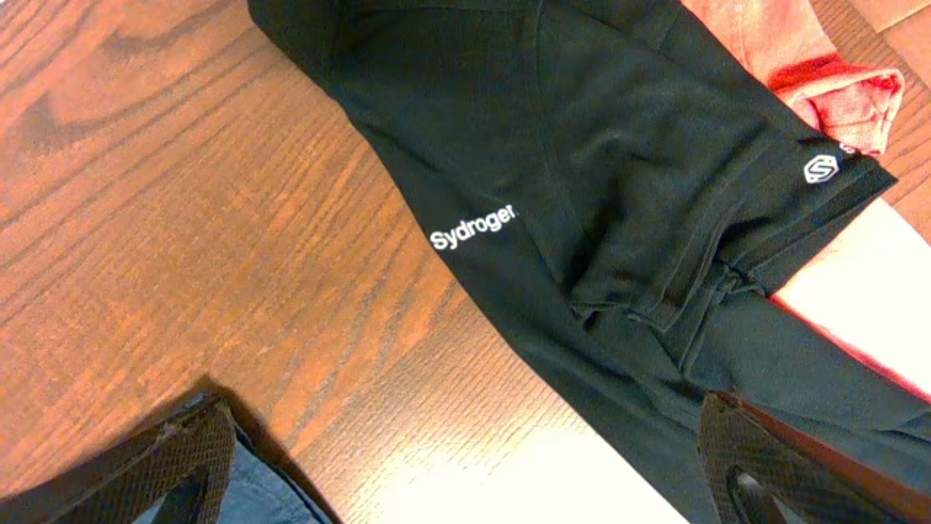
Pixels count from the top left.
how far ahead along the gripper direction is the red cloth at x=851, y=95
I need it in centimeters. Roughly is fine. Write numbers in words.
twenty-three centimetres

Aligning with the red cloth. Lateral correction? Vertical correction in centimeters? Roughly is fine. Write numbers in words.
twenty-four centimetres right; four centimetres up

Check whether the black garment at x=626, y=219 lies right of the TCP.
yep

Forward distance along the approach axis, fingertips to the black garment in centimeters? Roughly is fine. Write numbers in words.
twenty centimetres

